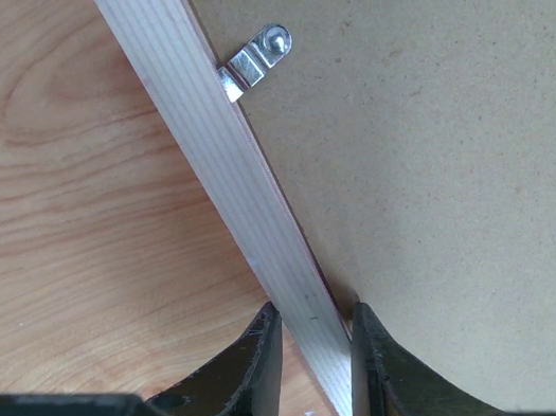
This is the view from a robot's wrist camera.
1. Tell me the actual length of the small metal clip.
20 mm.
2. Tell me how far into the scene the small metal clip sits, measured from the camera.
110 mm.
